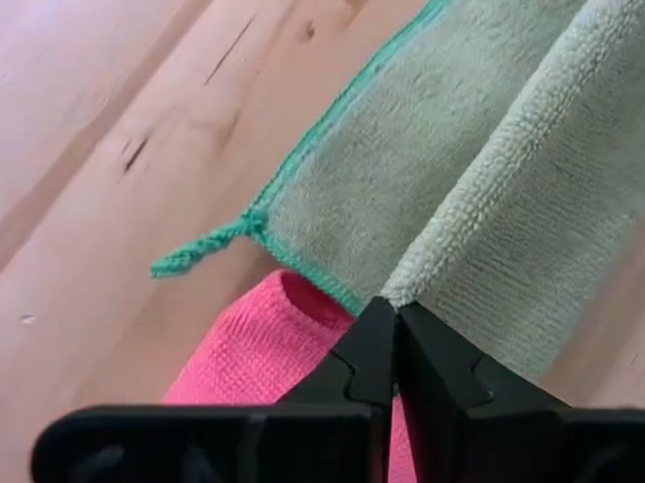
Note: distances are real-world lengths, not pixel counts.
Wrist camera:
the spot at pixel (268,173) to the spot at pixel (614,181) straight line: 112 mm
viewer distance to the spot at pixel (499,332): 122 mm
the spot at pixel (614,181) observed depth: 130 mm
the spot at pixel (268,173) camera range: 147 mm
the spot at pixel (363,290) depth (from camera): 134 mm
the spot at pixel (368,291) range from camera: 134 mm
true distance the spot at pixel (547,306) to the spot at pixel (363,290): 57 mm
